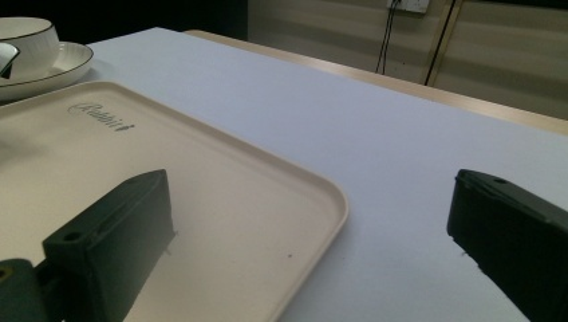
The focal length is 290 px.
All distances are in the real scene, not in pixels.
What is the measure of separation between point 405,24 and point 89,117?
1.34 meters

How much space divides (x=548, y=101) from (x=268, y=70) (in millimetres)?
1287

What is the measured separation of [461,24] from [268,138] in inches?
50.59

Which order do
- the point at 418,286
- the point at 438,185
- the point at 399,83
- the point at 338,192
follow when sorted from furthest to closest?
1. the point at 399,83
2. the point at 438,185
3. the point at 338,192
4. the point at 418,286

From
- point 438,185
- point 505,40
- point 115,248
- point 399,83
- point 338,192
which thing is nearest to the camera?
point 115,248

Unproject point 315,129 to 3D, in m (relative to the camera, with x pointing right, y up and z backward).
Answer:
(0.035, 0.034, -0.317)

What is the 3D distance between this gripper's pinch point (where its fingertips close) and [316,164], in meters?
0.16

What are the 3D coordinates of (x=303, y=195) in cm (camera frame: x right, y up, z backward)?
(1.6, -2.8, -23.5)

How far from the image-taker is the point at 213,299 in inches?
6.58

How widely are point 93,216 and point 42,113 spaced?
1.185ft

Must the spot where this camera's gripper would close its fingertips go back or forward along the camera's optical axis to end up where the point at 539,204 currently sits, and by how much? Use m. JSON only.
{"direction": "back", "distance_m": 0.048}

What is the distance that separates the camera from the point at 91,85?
0.37 meters

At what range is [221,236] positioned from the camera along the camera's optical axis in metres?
0.20

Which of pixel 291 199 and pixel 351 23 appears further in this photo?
pixel 351 23

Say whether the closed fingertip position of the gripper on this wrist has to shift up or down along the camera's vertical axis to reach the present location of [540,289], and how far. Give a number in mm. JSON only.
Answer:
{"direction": "down", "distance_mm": 20}

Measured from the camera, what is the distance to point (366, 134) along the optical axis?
0.31m

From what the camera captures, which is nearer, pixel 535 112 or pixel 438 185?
pixel 438 185

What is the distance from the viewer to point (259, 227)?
0.21m

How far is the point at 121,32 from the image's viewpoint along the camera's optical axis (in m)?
0.91

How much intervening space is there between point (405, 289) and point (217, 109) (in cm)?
27.1

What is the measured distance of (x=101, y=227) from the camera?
6.0 centimetres

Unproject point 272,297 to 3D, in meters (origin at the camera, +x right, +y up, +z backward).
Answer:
(-0.006, -0.079, -0.169)

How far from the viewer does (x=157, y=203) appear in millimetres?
79

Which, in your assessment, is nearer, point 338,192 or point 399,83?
point 338,192

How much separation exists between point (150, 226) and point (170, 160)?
0.20 meters

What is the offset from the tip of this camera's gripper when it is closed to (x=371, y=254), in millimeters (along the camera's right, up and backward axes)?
(50, -56, -83)

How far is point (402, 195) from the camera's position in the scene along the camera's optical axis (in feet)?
0.79
